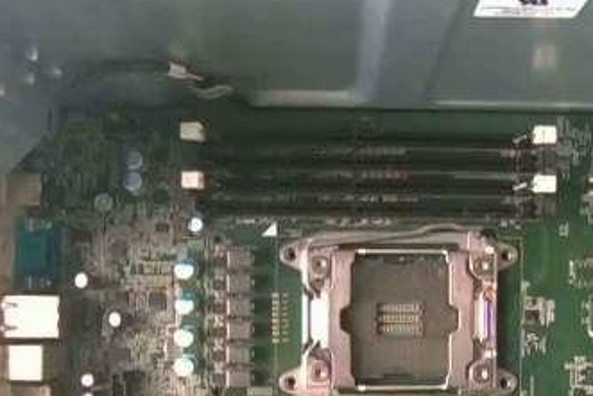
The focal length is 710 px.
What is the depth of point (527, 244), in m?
0.32
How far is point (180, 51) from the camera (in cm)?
24.9
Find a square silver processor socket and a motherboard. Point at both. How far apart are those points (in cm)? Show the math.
Square silver processor socket: at (400, 305), depth ≈ 31.2 cm
Motherboard: at (352, 328), depth ≈ 31.1 cm
Offset across the image ≈ 2.4 cm
Depth offset = 31.2 - 31.1 = 0.1 cm
Straight-line distance = √(offset across the image² + depth offset²) = √(2.4² + 0.1²) = 2.4 cm
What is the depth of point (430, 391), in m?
0.31
